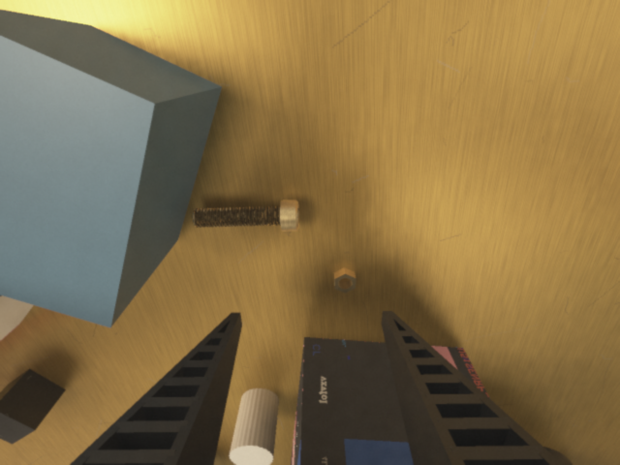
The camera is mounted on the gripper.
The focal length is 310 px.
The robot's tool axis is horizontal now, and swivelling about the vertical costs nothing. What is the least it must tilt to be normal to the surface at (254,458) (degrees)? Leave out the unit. 90
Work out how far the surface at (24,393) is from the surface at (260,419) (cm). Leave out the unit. 13.1
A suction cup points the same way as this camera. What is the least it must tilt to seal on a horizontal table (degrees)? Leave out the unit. 29
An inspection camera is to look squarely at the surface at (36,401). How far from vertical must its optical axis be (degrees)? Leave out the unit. 90
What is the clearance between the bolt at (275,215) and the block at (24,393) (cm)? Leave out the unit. 15.1
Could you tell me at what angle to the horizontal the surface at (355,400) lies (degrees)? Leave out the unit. 90
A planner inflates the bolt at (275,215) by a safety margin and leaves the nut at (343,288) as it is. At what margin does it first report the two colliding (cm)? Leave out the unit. 3.1
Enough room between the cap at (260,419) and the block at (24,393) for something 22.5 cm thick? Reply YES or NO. NO.
